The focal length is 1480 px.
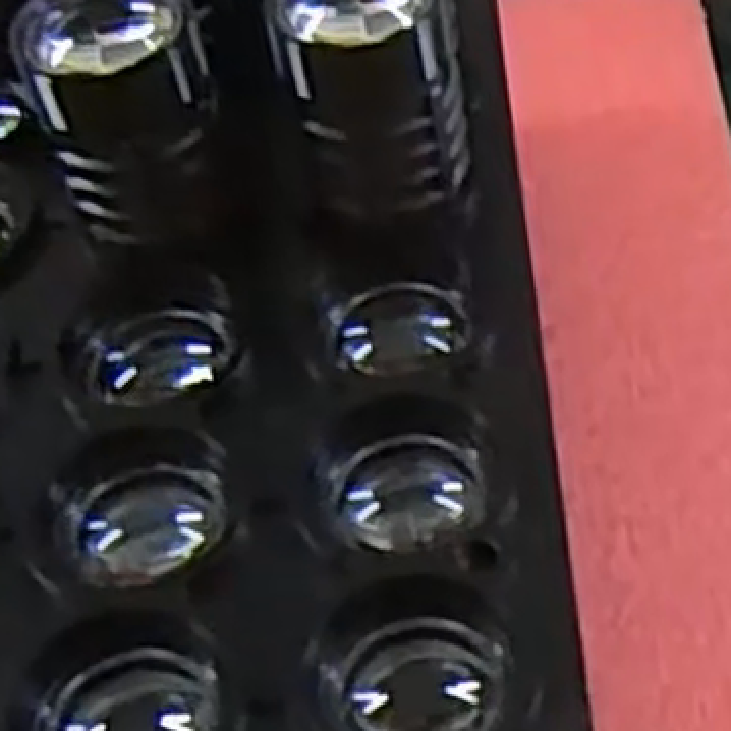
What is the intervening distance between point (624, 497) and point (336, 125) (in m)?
0.09

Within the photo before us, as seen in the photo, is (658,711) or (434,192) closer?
(434,192)

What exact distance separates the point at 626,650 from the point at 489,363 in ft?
0.22

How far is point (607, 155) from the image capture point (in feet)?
1.03

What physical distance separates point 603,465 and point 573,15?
127 millimetres

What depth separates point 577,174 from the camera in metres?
0.31

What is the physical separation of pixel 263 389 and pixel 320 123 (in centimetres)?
3.6

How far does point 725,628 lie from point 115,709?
11.1cm

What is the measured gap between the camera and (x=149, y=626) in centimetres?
17.0

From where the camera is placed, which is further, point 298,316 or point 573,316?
point 573,316

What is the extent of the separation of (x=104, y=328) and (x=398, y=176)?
4.4cm

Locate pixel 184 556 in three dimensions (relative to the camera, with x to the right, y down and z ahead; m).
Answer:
(-0.021, 0.022, 0.175)

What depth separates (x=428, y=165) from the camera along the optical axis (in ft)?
0.67

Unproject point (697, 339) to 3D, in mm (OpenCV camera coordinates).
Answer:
(63, -5, 278)

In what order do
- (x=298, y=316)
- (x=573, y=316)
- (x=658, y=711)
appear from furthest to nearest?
1. (x=573, y=316)
2. (x=658, y=711)
3. (x=298, y=316)

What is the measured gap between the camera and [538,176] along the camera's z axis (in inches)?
12.21

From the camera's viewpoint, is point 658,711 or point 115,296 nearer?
point 115,296

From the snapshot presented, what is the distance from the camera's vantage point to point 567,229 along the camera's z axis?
0.30m

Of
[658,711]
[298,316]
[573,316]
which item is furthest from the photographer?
[573,316]

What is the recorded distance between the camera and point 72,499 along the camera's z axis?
18.4 cm

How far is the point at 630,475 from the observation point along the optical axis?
259 millimetres

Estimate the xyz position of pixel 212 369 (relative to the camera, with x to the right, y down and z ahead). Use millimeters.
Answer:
(-20, 1, 196)

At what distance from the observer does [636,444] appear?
26.4 cm
